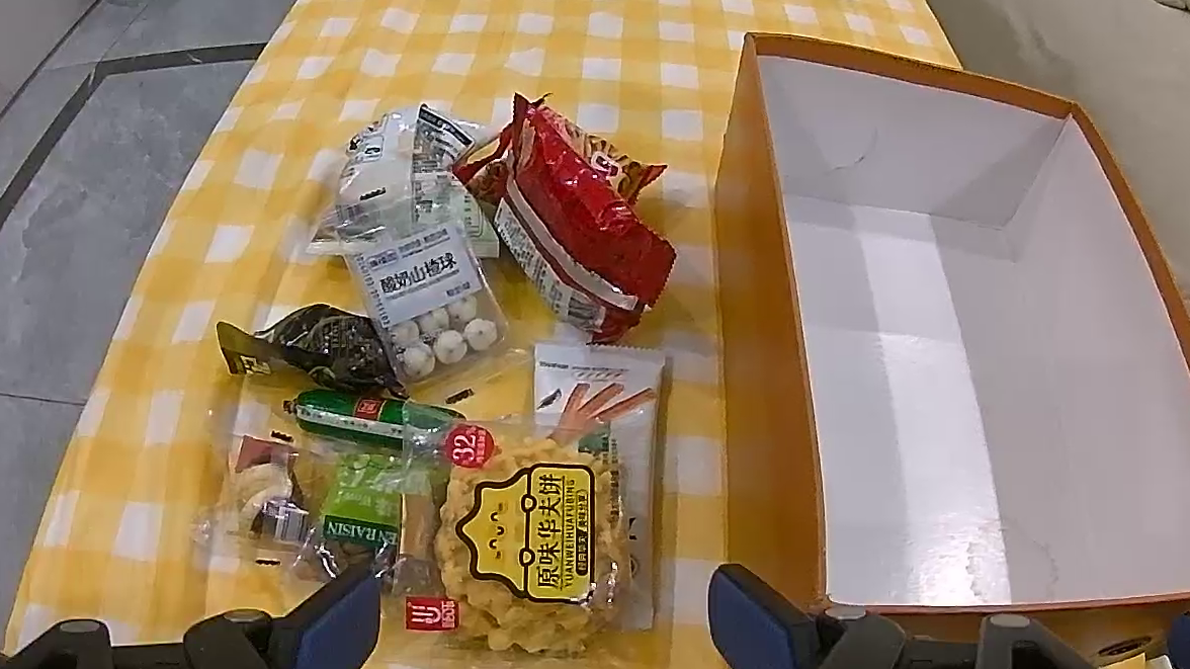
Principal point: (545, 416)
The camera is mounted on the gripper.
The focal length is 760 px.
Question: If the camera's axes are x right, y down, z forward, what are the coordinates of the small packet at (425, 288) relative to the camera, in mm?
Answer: (-59, -55, 370)

